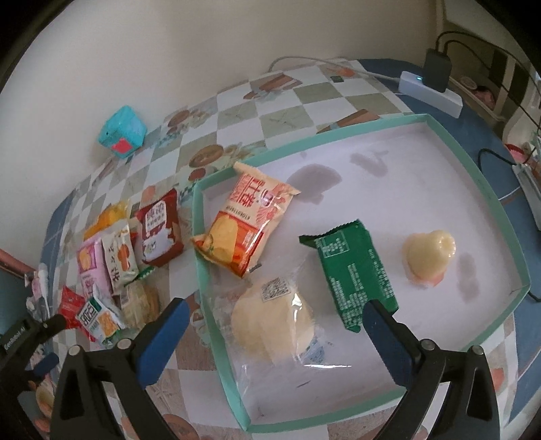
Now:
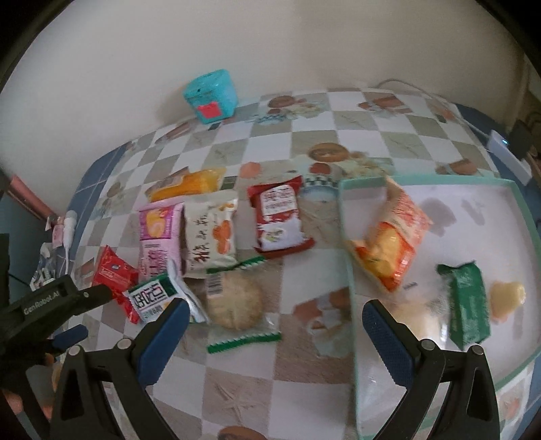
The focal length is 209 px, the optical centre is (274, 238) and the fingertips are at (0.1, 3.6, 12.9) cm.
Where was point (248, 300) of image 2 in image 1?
[141, 304]
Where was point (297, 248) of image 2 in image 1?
[169, 254]
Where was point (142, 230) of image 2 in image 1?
[78, 266]
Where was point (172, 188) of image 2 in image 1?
[93, 227]
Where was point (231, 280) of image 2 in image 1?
[131, 290]
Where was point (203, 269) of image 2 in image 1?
[120, 286]
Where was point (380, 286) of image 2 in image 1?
[231, 273]
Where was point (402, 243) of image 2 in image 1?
[240, 225]
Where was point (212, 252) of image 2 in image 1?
[120, 271]
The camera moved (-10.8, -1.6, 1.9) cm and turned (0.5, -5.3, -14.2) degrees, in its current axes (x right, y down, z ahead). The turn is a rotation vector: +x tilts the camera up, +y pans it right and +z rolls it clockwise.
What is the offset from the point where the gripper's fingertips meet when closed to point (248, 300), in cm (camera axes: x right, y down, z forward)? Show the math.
In image 1: (141, 304)
Lens distortion: too large to triangulate
Estimated depth ≈ 16.3 cm
Right of the camera ≈ -2.1 cm
Down from the camera ≈ 5.0 cm
Offset = (right, down, depth) - fingertips = (-2.1, 5.0, 16.3) - (0.1, 3.6, 12.9) = (-2.2, 1.4, 3.4) cm
Is that point where the fingertips would close? no
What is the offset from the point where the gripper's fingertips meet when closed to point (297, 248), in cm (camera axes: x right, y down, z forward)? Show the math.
In image 1: (169, 254)
Lens distortion: too large to triangulate
Estimated depth ≈ 18.3 cm
Right of the camera = (x - centre x) · depth / focal length = (297 - 274) · 18.3 / 209 = 2.0 cm
Down from the camera = (y - centre y) · depth / focal length = (248 - 238) · 18.3 / 209 = 0.9 cm
Offset = (right, down, depth) - fingertips = (2.0, 0.9, 18.3) - (0.1, 3.6, 12.9) = (1.9, -2.7, 5.4) cm
Is that point where the fingertips would close? no
